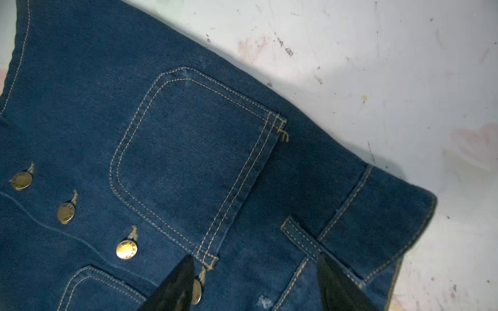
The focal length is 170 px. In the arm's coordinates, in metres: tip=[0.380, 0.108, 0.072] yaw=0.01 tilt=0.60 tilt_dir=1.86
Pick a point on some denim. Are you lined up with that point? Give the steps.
Denim: at (139, 123)
Where the gripper would land if it went straight down: (262, 235)
Gap right in the picture ≈ -0.111 m
Gap up in the picture ≈ 0.087 m
Picture right, in the arm's axes = (cos(yaw), sin(yaw)) = (cos(0.01), sin(0.01)) = (1.000, 0.010)
Picture up, in the arm's axes = (-sin(yaw), cos(yaw)) = (-0.010, 1.000)
Move = gap right * picture right + gap up * picture up = -0.111 * (1.000, 0.010) + 0.087 * (-0.010, 1.000) = (-0.112, 0.086) m
Target = tip + move = (0.380, 0.108) + (-0.112, 0.086) = (0.268, 0.194) m
Distance to move = sqrt((-0.112)^2 + 0.086^2) = 0.141 m
Lined up (within 0.02 m)? 0.141 >= 0.02, so no
